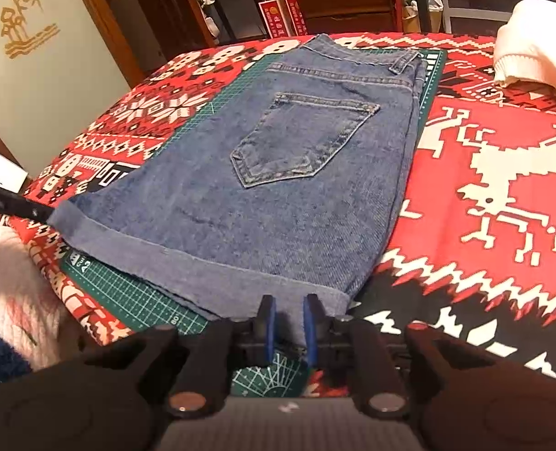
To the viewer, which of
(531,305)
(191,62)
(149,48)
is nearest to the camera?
(531,305)

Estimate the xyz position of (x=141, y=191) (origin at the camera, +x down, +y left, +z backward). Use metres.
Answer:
(-0.035, 0.140, -0.328)

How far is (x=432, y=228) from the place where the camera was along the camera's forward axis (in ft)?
0.678

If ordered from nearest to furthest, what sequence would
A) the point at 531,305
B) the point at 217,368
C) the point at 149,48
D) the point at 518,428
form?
the point at 518,428 → the point at 217,368 → the point at 531,305 → the point at 149,48

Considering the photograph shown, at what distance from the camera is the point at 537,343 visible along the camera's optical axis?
0.133 m

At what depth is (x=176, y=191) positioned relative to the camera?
0.308 m

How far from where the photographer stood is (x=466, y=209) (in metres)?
0.207

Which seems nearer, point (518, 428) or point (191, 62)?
point (518, 428)

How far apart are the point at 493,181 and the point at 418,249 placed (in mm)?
86

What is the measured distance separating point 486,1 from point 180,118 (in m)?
1.516

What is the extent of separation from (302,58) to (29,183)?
3.853 feet

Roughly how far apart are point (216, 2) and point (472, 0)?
4.463 ft

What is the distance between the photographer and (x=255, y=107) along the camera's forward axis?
1.167 ft

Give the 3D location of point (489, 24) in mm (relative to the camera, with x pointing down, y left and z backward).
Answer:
(-939, -984, -1145)

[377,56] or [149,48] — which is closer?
[377,56]

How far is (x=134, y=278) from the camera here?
263mm

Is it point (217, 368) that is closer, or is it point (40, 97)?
point (217, 368)

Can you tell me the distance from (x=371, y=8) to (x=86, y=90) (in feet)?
4.399

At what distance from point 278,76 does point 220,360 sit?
1.187 ft

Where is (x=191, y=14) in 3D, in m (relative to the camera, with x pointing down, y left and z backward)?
(-1.199, 0.503, -1.622)

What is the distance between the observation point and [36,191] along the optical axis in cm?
49.0

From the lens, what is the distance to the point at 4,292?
27.8cm

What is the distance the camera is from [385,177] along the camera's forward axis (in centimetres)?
23.0
